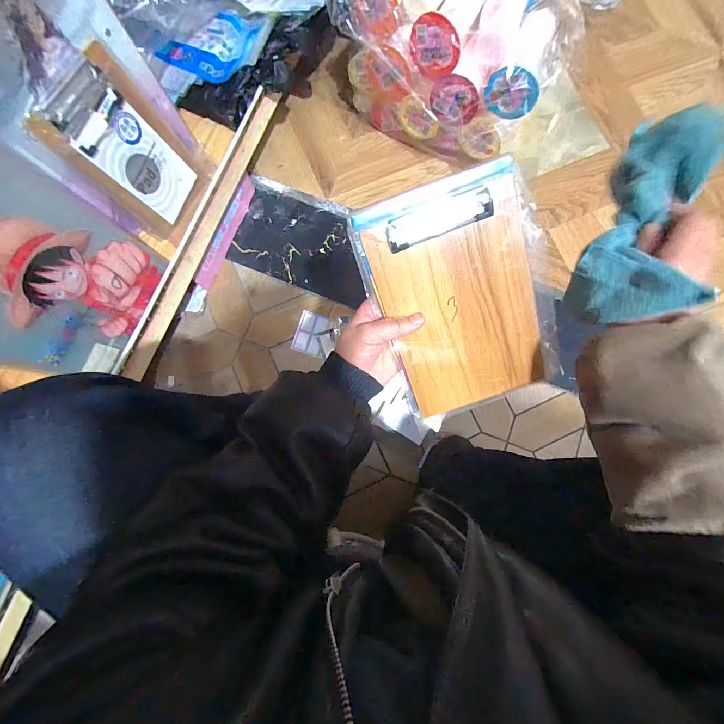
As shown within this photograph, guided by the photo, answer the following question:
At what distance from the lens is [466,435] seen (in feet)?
2.222

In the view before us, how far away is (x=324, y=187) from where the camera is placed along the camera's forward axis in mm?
730

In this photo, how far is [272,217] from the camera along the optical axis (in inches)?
28.21

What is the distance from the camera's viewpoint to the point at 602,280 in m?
0.286

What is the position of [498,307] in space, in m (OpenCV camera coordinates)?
(0.139, -0.055, 0.337)

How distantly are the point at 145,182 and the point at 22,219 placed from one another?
0.552 feet

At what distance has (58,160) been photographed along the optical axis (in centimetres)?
41.3

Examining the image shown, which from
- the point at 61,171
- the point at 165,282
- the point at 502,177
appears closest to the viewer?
the point at 502,177

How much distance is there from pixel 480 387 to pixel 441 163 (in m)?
0.588

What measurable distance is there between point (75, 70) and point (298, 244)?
1.289 ft

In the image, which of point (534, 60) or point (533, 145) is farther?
point (533, 145)

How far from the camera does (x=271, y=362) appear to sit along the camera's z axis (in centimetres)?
67.8

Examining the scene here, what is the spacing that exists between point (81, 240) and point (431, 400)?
0.491 meters

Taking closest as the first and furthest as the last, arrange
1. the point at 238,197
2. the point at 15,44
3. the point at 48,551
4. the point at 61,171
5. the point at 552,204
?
the point at 48,551 → the point at 15,44 → the point at 61,171 → the point at 238,197 → the point at 552,204

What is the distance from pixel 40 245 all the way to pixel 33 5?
0.242 meters

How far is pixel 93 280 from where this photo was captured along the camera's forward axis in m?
0.454

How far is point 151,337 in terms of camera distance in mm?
561

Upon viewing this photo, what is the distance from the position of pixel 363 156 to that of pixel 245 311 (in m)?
0.434

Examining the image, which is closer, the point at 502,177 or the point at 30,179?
the point at 502,177

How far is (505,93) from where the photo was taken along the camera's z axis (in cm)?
56.6

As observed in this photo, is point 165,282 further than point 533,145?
No

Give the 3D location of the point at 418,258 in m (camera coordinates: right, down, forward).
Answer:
(0.054, -0.099, 0.317)

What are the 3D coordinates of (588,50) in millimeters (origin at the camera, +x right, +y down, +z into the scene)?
(555, -763, 813)
